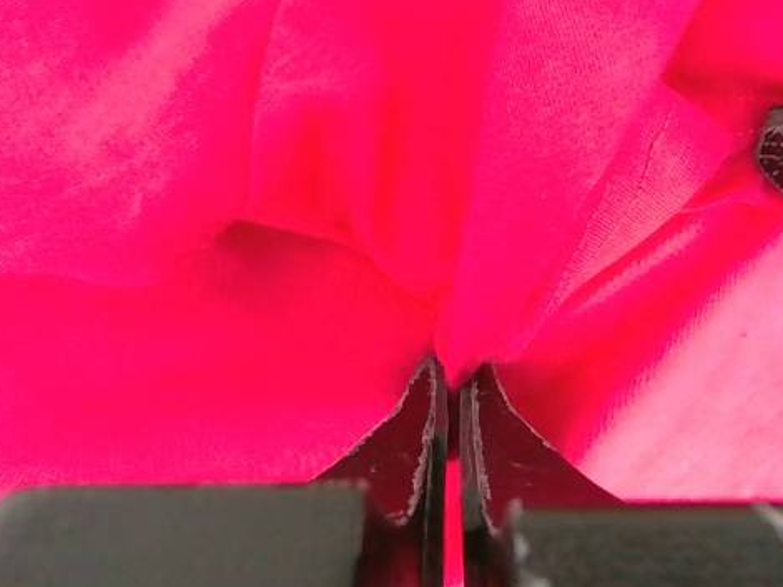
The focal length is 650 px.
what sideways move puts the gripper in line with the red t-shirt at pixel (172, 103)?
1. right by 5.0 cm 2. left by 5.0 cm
2
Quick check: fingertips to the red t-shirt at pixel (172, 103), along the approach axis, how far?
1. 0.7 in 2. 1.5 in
1
